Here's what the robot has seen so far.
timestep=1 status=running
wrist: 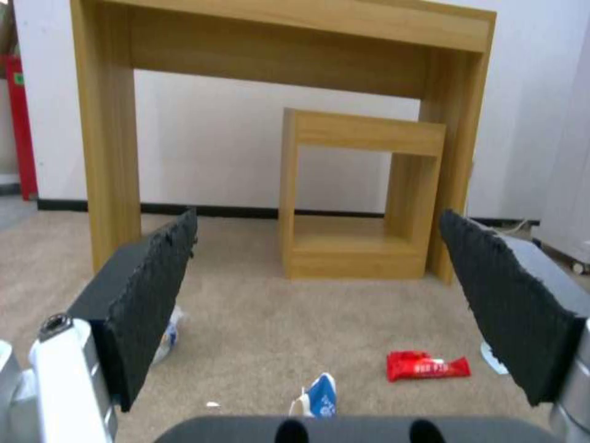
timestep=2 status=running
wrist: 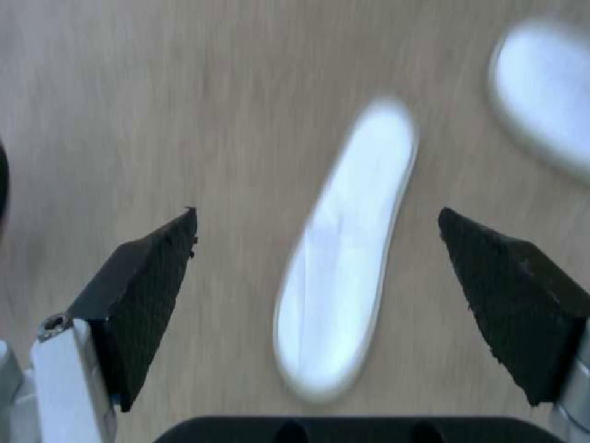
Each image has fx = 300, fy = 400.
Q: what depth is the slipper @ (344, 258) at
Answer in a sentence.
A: The distance between the lens and the slipper @ (344, 258) is 38.8 cm.
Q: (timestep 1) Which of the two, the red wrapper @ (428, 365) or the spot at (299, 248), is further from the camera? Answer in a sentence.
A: Seen from the camera, of the red wrapper @ (428, 365) and the spot at (299, 248) the further one is the spot at (299, 248).
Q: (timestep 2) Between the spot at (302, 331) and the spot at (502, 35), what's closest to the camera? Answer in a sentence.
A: The nearer to the camera, of the spot at (302, 331) and the spot at (502, 35), is the spot at (302, 331).
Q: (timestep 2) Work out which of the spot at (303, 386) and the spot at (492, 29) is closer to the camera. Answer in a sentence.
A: Of the spot at (303, 386) and the spot at (492, 29), the one in front from the camera's view is the spot at (303, 386).
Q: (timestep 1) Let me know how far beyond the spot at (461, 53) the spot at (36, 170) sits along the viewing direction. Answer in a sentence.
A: The spot at (36, 170) sits deeper in the scene than the spot at (461, 53), by 35.3 cm.
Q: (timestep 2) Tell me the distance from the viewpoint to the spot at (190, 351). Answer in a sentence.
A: The distance from the camera to the spot at (190, 351) is 42.0 cm.
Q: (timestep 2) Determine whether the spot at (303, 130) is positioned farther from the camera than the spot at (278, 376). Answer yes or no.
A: Yes
